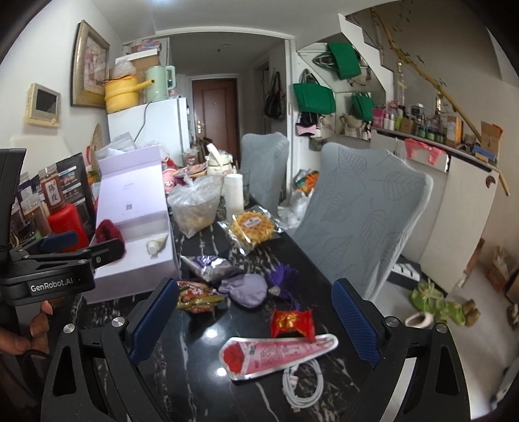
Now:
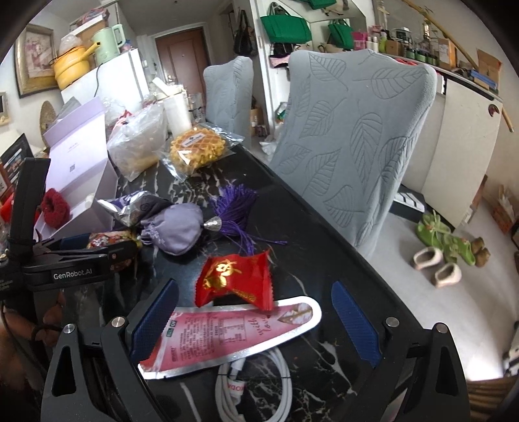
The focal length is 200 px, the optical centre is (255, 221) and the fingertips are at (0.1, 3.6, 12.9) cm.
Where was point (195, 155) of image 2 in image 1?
[254, 236]
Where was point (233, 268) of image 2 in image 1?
[296, 317]
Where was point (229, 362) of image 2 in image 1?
[290, 366]
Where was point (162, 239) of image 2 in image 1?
[241, 296]
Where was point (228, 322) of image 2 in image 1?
[289, 345]
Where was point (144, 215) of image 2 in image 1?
[223, 277]
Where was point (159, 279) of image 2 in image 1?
[235, 321]
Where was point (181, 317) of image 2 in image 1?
[258, 343]
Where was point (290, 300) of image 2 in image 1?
[321, 335]
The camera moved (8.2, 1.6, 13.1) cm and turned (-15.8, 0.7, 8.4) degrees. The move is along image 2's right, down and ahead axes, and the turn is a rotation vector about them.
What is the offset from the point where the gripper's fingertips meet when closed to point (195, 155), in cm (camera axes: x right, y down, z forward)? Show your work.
Match in image 1: (254, 236)
Lens distortion: too large to triangulate
Depth by eye ≈ 28.6 cm
Right of the camera ≈ -9.2 cm
Down from the camera ≈ -10.1 cm
Offset = (right, down, depth) - fingertips = (-9.2, -10.1, 28.6) - (0.1, 3.6, 12.9) = (-9.3, -13.7, 15.7) cm
Between the fingers? no
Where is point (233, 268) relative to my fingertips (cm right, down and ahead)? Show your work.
Match in image 1: (296, 317)
Lens distortion: too large to triangulate
Depth by eye ≈ 14.2 cm
Right of the camera = (x - centre x) × depth / focal length = (233 - 255) × 14.2 / 200 = -1.6 cm
Down from the camera = (y - centre y) × depth / focal length = (268 - 221) × 14.2 / 200 = 3.3 cm
Offset = (right, down, depth) - fingertips = (-1.6, 3.3, 14.2) - (0.1, 3.6, 12.9) = (-1.7, -0.3, 1.3) cm
Between the fingers? maybe
